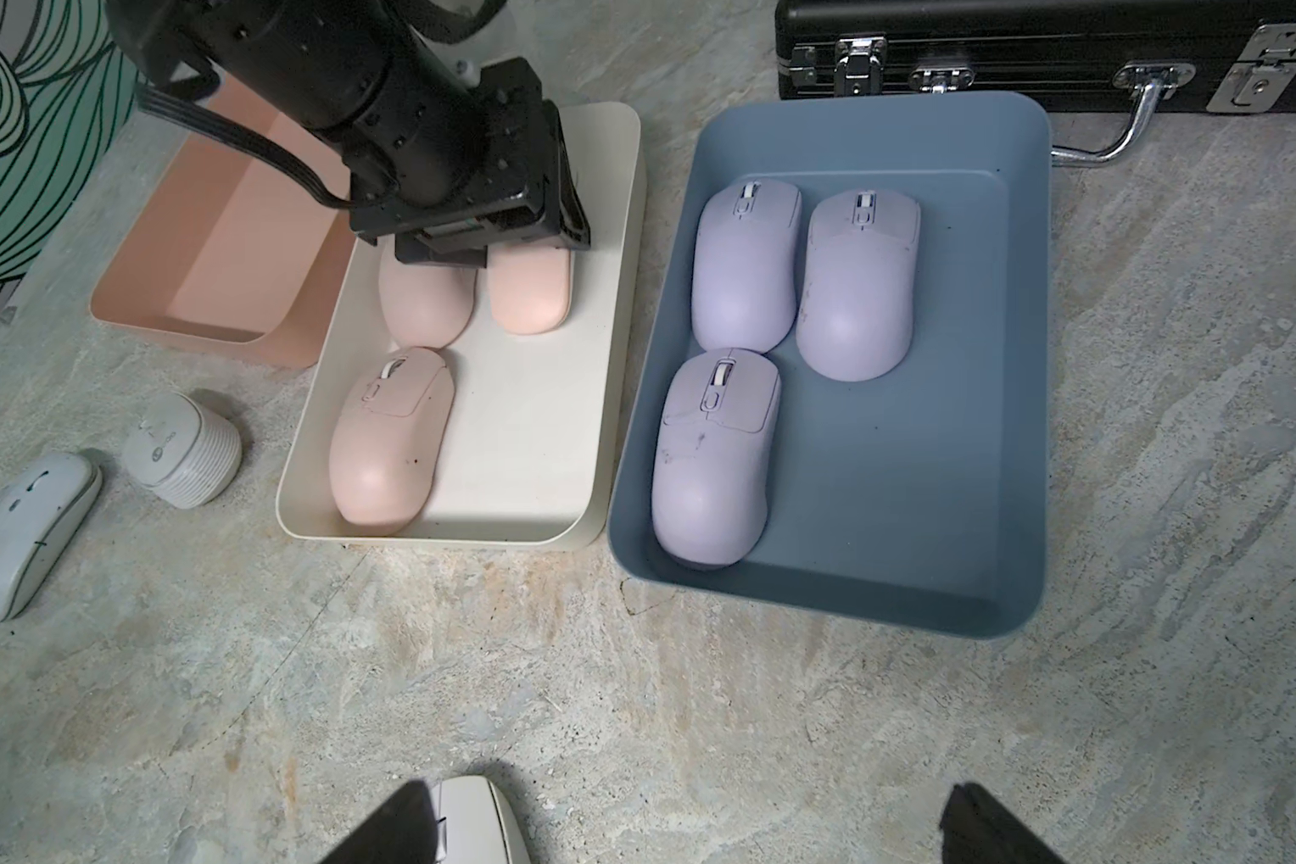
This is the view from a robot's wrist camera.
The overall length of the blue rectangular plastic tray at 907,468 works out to 26.9 centimetres.
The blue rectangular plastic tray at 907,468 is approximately 19.2 centimetres in width.
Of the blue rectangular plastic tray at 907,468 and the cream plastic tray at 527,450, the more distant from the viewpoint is the cream plastic tray.
